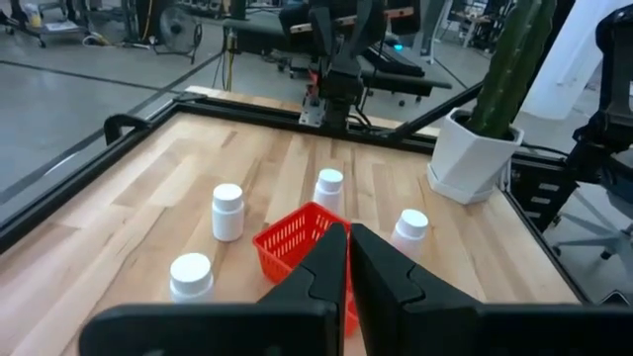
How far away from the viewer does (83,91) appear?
108.37 inches

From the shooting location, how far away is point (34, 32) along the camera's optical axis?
3.439 metres

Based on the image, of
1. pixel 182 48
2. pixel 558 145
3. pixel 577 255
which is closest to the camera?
pixel 577 255

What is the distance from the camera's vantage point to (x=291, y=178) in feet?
1.907

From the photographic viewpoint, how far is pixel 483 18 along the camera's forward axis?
192.66 inches

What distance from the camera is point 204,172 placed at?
554mm

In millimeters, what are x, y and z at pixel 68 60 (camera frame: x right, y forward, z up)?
(-2599, 3284, 1246)

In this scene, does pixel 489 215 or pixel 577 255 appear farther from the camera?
pixel 577 255

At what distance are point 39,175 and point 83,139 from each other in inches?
17.65

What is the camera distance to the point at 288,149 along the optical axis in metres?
0.665

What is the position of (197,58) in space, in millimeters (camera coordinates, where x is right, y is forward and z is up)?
(-1510, 3945, 1513)

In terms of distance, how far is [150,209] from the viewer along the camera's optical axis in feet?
1.504

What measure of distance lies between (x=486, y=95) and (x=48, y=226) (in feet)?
2.196

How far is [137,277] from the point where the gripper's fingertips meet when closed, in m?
0.346

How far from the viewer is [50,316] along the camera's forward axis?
311 millimetres

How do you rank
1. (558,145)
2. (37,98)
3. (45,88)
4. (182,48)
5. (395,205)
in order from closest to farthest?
(395,205), (37,98), (45,88), (558,145), (182,48)

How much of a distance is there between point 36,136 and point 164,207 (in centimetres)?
232.1

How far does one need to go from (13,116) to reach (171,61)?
1.841 meters

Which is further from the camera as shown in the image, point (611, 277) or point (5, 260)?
point (611, 277)

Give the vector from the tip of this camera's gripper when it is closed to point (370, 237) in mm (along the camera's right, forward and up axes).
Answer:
(4, -18, 3)

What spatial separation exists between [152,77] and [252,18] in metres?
2.697

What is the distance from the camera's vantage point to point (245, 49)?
1.065 meters

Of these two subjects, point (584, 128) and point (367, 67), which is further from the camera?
point (367, 67)

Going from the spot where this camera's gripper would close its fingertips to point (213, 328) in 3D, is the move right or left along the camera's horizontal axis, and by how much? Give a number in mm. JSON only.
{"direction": "left", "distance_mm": 22}

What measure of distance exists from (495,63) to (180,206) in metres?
0.542

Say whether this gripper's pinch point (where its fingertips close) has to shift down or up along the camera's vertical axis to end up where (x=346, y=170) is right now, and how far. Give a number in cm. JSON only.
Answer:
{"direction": "up", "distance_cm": 3.9}

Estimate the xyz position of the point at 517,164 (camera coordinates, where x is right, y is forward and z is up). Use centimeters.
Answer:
(46.1, 73.9, 3.8)
